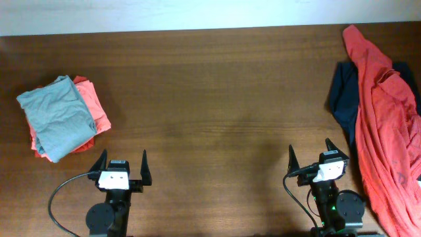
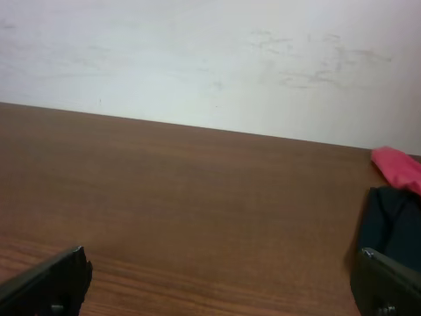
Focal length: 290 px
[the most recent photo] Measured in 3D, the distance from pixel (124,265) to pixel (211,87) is 41.1cm.
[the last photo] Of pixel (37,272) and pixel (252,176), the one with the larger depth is pixel (252,176).
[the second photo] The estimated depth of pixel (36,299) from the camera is 7.0cm.
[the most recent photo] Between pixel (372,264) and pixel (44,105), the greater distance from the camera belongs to pixel (44,105).
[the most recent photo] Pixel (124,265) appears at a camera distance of 30.5cm.
